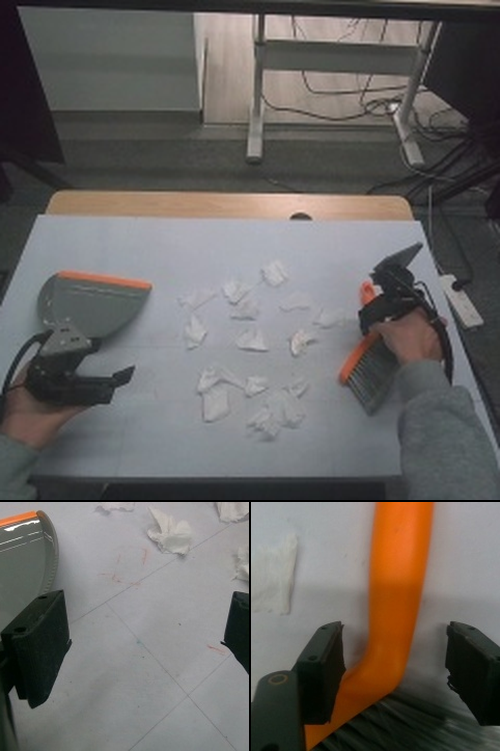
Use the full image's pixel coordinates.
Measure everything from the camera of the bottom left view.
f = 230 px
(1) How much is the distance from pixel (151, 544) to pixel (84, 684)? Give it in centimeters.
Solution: They're about 14.1 centimeters apart.
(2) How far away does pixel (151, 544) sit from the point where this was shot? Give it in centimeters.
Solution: The depth is 21.2 centimeters.
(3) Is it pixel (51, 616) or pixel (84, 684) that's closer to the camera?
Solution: Pixel (51, 616) is nearer.
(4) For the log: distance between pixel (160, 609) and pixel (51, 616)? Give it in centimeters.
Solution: Around 10.6 centimeters.
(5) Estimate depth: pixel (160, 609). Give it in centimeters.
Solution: About 17.9 centimeters from the camera.
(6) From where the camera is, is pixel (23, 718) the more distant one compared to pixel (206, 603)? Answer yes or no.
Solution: No
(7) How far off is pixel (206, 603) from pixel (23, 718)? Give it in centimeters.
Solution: Roughly 15.6 centimeters.
